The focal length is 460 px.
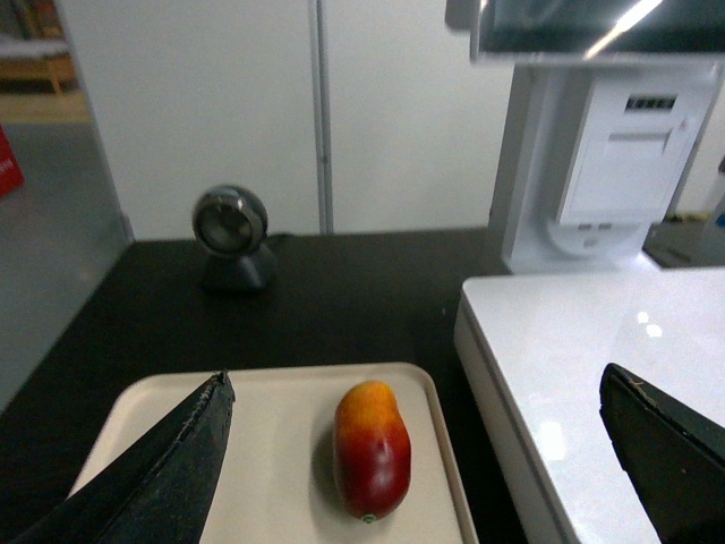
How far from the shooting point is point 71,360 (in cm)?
48.3

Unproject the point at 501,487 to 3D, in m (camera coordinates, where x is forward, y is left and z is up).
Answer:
(0.363, -0.101, -0.166)

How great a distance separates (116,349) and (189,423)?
49.1 cm

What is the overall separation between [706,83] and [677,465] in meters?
0.49

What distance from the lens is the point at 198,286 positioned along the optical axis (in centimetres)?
59.9

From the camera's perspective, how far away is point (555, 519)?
0.27 meters

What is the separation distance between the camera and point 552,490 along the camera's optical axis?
0.27 metres

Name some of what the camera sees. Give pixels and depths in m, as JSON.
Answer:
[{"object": "mango", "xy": [372, 447], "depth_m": 0.331}]

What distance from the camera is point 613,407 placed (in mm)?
96

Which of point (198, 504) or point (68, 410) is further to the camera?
point (68, 410)

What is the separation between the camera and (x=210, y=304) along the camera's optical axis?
56.9 cm

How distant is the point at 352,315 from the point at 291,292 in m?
0.09

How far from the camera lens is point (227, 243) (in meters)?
0.57

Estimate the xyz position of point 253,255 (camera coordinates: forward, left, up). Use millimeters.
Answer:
(589, 157, 34)

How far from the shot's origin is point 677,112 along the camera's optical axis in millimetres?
434

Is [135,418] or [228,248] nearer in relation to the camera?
[135,418]

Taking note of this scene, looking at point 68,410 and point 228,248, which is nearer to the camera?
point 68,410

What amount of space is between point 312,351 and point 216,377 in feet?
1.34
